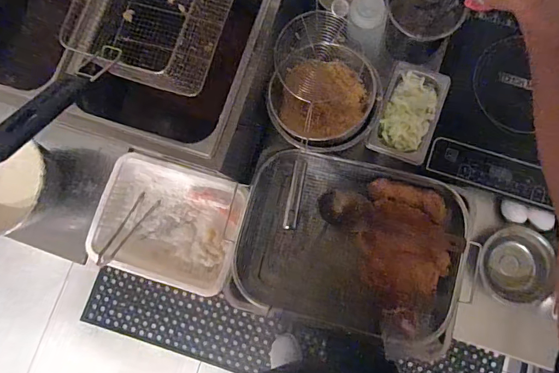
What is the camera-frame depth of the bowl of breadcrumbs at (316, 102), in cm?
68.5
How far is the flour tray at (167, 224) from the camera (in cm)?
72.5
